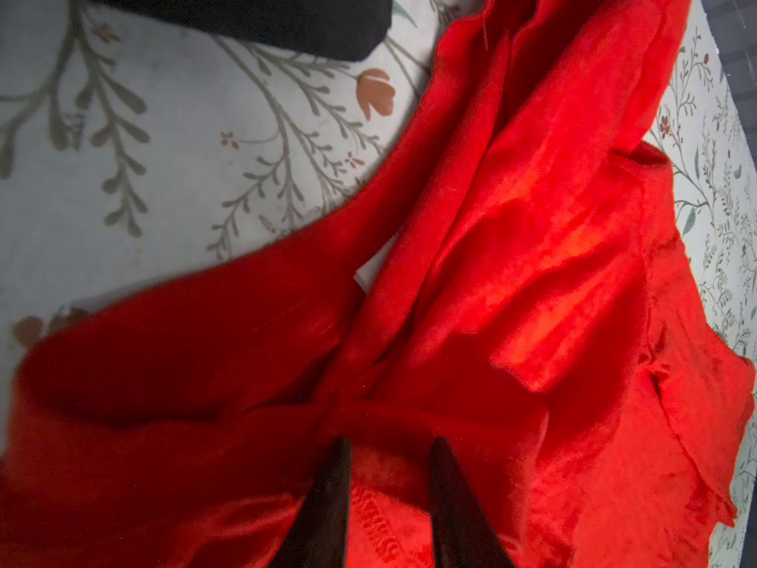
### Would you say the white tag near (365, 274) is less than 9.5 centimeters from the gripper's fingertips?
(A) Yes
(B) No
A

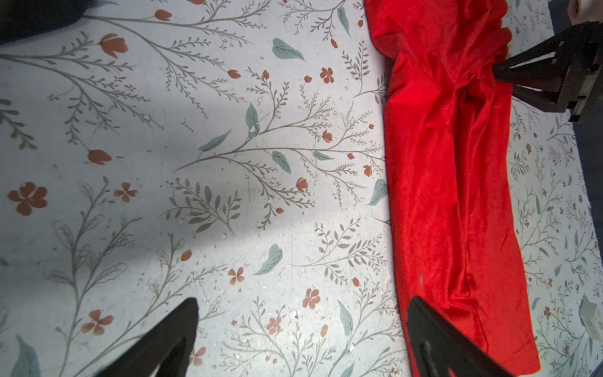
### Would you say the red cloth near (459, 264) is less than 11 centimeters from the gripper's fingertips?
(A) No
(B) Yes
A

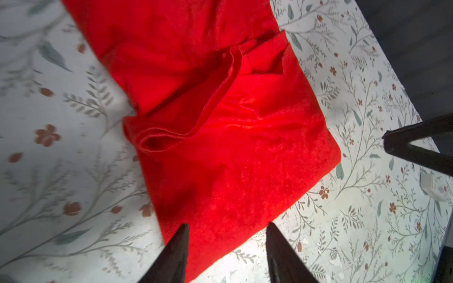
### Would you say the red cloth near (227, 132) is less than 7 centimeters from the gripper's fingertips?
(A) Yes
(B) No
B

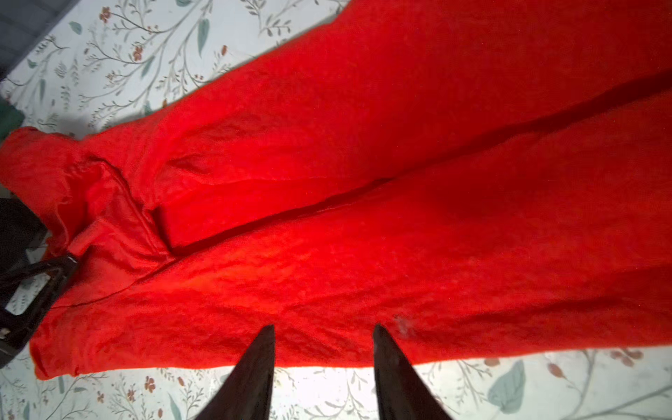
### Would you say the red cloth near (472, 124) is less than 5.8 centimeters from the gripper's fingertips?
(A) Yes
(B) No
B

